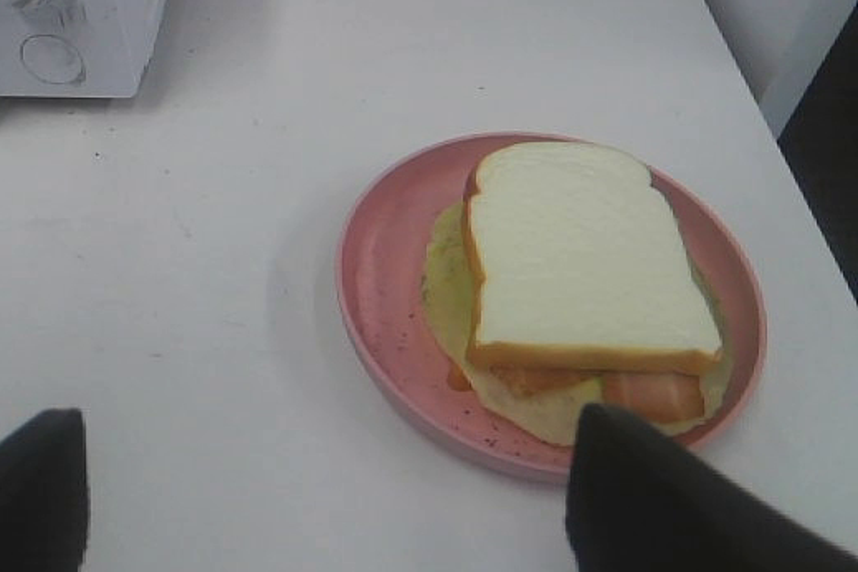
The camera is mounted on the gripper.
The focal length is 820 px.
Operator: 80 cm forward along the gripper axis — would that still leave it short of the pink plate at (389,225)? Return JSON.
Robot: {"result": false}
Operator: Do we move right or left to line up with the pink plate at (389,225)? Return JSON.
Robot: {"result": "right"}
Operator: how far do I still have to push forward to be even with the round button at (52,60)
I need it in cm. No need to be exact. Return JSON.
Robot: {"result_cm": 41}
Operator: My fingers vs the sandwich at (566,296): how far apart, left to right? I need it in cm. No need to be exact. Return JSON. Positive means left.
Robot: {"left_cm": -11}
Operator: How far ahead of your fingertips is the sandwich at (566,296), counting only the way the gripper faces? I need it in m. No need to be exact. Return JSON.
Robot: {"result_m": 0.24}
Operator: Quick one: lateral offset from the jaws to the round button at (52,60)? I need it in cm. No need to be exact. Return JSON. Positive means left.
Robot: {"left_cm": 16}
